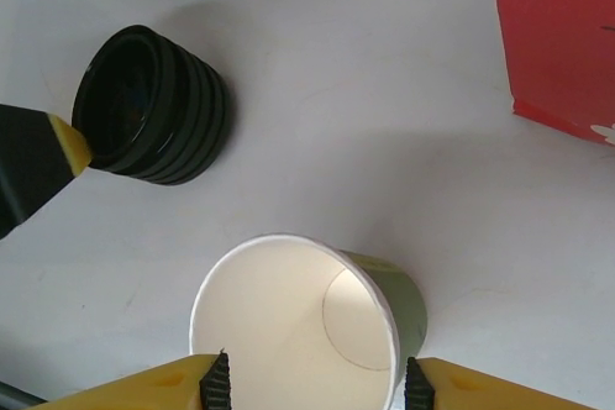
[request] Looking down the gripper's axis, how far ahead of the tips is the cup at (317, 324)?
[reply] 16 cm
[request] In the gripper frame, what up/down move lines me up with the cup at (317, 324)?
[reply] 12 cm down
